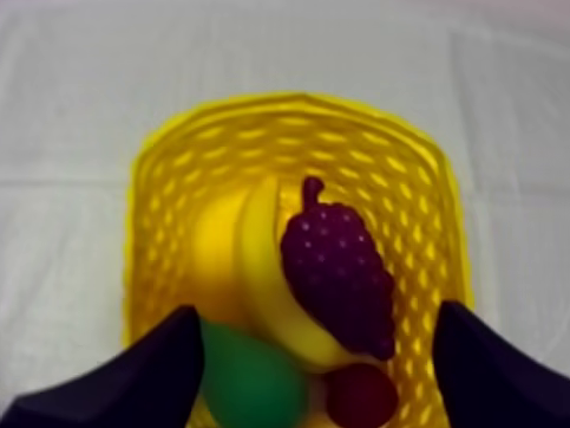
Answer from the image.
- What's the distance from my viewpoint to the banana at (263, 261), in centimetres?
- 28.7 centimetres
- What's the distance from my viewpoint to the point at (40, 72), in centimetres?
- 36.5 centimetres
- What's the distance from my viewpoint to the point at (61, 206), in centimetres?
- 33.0 centimetres
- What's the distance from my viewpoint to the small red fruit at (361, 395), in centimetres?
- 26.4 centimetres
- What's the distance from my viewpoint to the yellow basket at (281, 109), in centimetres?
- 25.8 centimetres
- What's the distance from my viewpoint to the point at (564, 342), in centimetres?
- 32.3 centimetres
